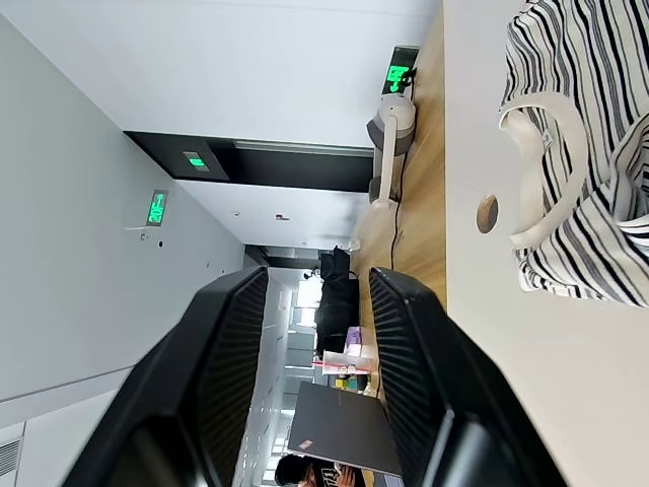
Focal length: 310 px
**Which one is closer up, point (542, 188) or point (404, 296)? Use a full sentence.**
Looking at point (542, 188) and point (404, 296), the camera sits closer to point (404, 296).

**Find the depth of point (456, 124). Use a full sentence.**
Measured from the camera, point (456, 124) is 495 mm away.

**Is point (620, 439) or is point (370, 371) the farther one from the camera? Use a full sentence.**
Out of point (620, 439) and point (370, 371), the one further from the camera is point (370, 371).

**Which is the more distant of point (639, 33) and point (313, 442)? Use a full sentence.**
In terms of distance to the camera, between point (639, 33) and point (313, 442) the larger belongs to point (313, 442).

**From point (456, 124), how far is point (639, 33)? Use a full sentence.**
The direct distance between point (456, 124) and point (639, 33) works out to 308 mm.

